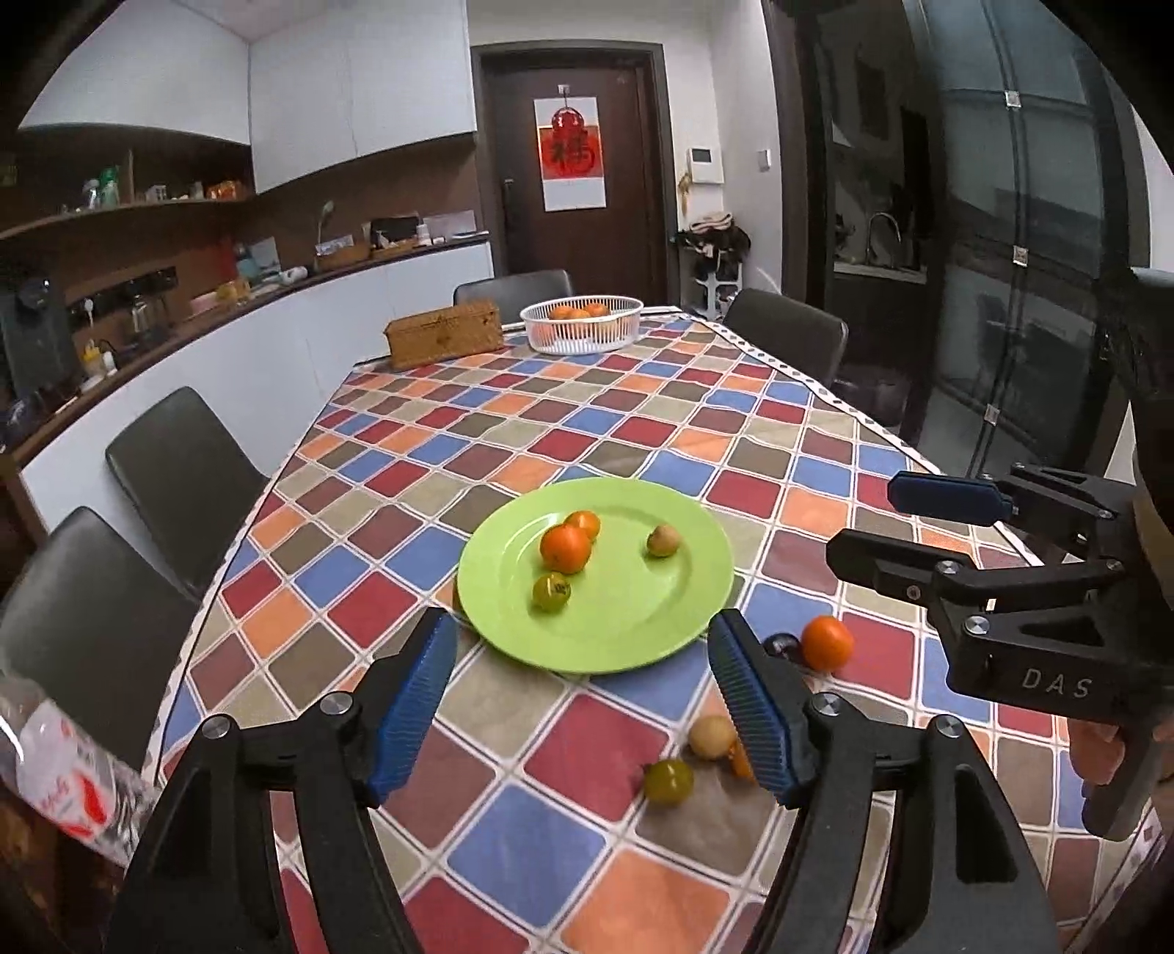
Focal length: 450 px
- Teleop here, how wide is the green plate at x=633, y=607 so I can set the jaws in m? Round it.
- Just about 0.22 m.
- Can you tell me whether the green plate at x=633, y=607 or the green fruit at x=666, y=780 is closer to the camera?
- The green fruit is closer to the camera.
